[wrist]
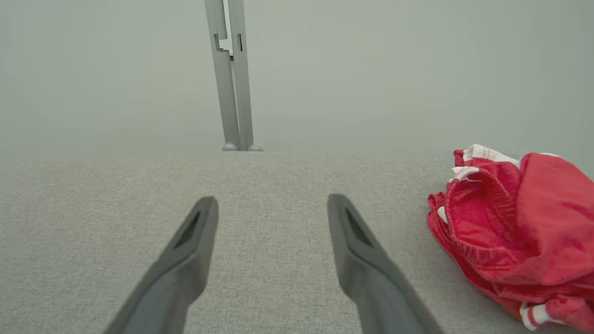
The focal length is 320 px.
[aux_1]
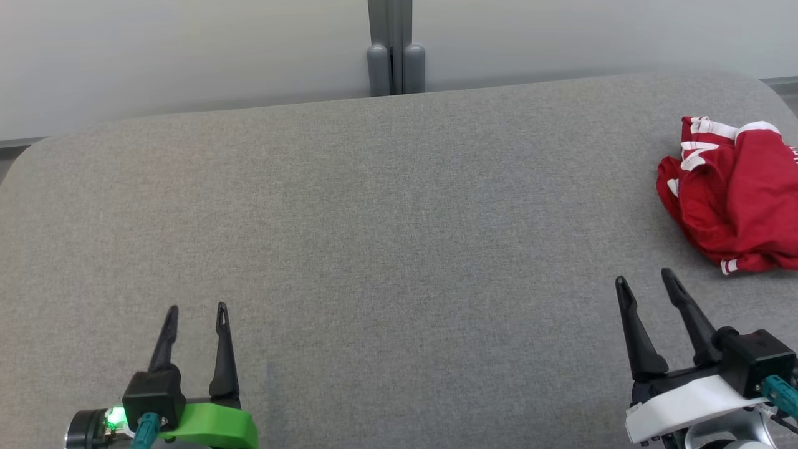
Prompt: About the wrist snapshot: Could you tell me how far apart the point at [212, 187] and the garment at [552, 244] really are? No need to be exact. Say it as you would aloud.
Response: thirty-two centimetres

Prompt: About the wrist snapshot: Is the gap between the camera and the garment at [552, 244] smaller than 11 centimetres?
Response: no

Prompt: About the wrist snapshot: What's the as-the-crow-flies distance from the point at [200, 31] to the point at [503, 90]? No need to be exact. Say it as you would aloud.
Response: sixty-seven centimetres

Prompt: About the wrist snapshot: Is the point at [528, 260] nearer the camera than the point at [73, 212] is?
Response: yes

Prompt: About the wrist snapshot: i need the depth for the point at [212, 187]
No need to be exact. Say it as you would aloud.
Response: thirty-nine centimetres

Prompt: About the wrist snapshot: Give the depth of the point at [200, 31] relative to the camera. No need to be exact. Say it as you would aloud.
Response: sixty-nine centimetres

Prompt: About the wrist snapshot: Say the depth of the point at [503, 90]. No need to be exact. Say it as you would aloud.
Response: seventy-four centimetres

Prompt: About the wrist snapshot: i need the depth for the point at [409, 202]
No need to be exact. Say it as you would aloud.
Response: thirty-seven centimetres

